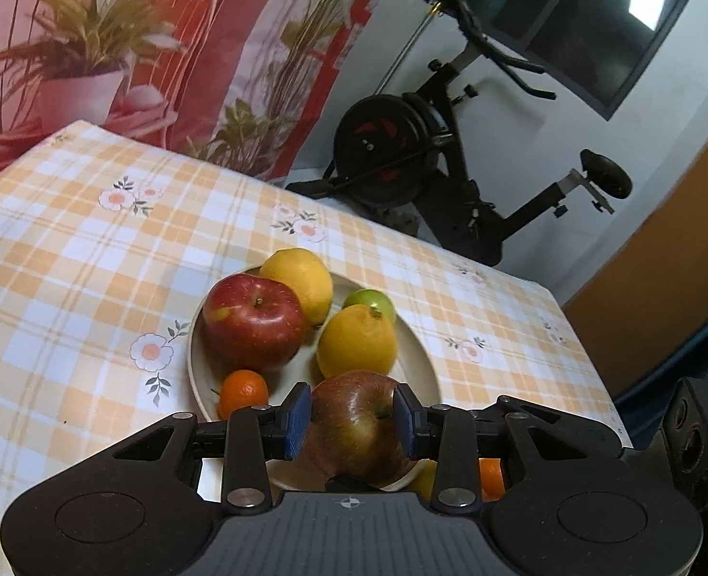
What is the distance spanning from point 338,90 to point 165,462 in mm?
1580

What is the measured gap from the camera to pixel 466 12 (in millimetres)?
936

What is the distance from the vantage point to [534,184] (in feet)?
4.249

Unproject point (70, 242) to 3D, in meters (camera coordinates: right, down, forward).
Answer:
(-0.236, -0.042, 0.229)

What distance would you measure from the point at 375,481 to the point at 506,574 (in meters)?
0.112

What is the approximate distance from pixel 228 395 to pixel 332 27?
2.812 ft

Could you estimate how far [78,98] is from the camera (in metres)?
0.333

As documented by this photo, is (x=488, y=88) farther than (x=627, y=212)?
Yes

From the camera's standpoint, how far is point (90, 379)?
17.6cm

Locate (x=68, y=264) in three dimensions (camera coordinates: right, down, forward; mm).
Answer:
(-225, -22, 216)

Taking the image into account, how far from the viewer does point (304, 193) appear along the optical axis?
56.34 inches

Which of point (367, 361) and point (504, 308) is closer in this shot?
point (367, 361)

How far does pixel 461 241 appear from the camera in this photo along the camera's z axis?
4.283 feet

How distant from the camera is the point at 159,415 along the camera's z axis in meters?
0.188

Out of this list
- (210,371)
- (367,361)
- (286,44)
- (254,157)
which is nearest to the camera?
(210,371)

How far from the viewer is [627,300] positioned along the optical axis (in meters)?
0.730

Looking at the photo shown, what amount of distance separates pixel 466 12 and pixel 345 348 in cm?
131.5

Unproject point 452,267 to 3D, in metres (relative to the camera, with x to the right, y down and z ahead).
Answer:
(0.143, -0.030, 0.508)

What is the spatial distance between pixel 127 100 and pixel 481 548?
630 millimetres

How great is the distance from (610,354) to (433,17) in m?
1.557

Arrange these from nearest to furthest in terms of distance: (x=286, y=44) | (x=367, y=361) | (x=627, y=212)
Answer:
(x=367, y=361) < (x=286, y=44) < (x=627, y=212)

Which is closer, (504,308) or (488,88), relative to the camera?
(504,308)

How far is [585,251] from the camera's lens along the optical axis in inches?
48.90
